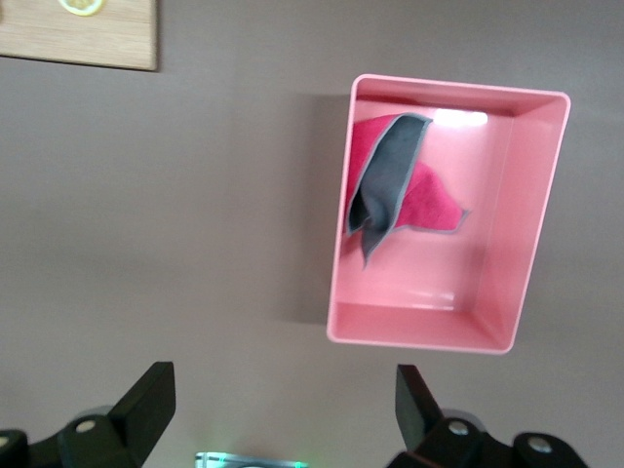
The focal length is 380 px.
Estimate the distance between the camera and the cloth located at x=391, y=185. In meters, please. Answer in a sentence. The depth of the cloth located at x=391, y=185 is 0.486m.
For this image, is the camera closer to the spot at pixel x=42, y=408 or not, when compared with the bin located at x=429, y=336? No.
which of the spot at pixel x=177, y=128 and the spot at pixel x=545, y=391 does the camera see from farther away
Answer in a sentence. Between the spot at pixel x=177, y=128 and the spot at pixel x=545, y=391, the more distant from the lens is the spot at pixel x=545, y=391.
Can you tell how far the spot at pixel x=243, y=283 is from the camera, in meters? Answer in a sentence. The spot at pixel x=243, y=283 has a depth from the camera of 0.573m.
